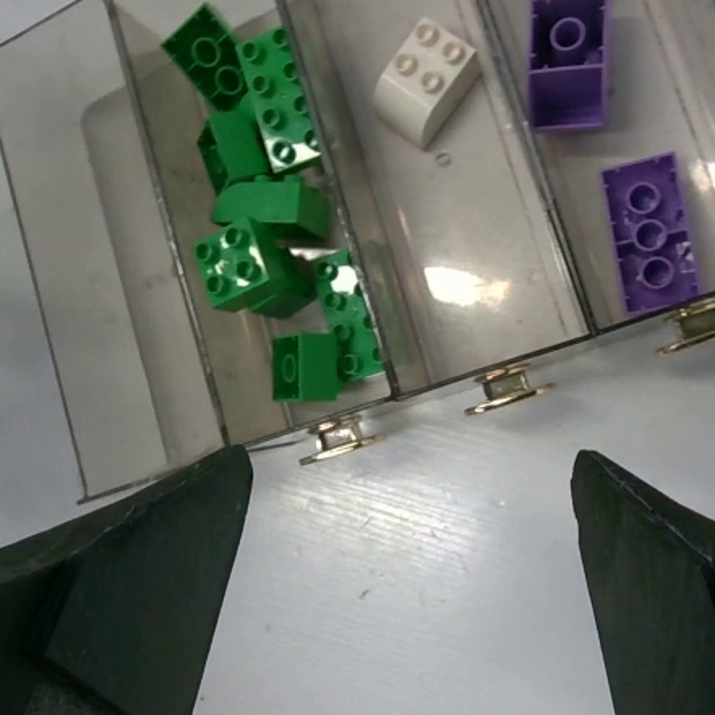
I'd like to know the width of the white lego at <435, 68>. Use centimeters. About 3.5 cm, judging by the image.
Guess how far the white lego at <435, 68> is from the lens. Use centimeters. About 29.0 cm from the camera.
How long is the white lego at <435, 68> from one end to the other? Use centimeters. Maybe 5.0 cm.
What's the z-distance of the dark green lego at <200, 47> from the camera? Use centimeters. That's 31.3 cm.
